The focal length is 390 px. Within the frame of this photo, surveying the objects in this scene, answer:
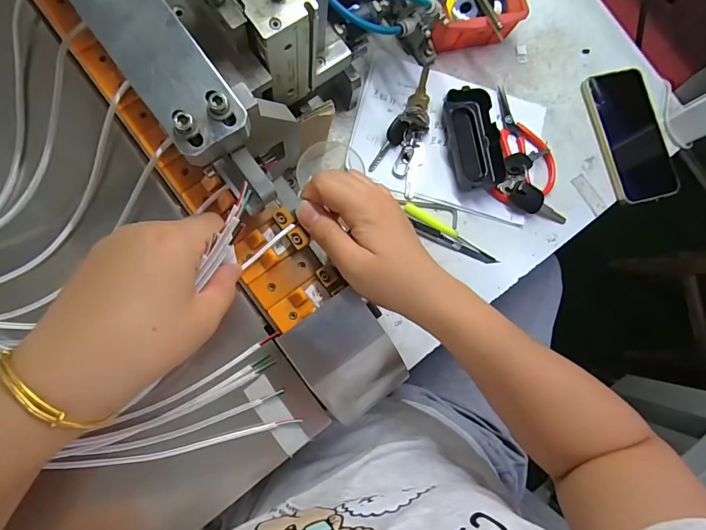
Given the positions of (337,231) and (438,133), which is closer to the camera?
(337,231)

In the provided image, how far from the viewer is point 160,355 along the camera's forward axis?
0.18 metres

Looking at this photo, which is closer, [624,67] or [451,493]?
[451,493]

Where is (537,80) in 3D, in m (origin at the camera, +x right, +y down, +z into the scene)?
(0.221, -0.222, 0.473)

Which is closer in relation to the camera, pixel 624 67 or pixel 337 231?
pixel 337 231

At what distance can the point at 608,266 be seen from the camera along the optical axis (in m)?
1.35

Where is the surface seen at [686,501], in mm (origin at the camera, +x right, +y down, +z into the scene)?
(200, 142, 236)

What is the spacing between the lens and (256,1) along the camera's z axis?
9.31 inches

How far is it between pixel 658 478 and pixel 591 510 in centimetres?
4.7

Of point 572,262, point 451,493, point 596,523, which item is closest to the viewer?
point 451,493

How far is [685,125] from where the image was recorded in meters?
0.47

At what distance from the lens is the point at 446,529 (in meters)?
0.20

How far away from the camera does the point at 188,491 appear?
15.09 inches

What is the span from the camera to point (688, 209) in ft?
3.58

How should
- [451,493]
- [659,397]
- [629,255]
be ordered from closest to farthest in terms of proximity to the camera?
[451,493]
[659,397]
[629,255]

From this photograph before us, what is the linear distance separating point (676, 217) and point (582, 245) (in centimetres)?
33.0

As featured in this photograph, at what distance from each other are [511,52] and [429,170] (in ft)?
0.61

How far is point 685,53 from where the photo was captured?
72.4 centimetres

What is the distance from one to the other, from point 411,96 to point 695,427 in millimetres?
853

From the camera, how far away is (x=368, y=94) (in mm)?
434

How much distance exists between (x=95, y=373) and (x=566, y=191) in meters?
0.48

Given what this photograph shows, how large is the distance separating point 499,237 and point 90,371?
1.293 ft

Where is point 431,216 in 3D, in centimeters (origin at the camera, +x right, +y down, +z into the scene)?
(8.6, -5.2, 42.8)
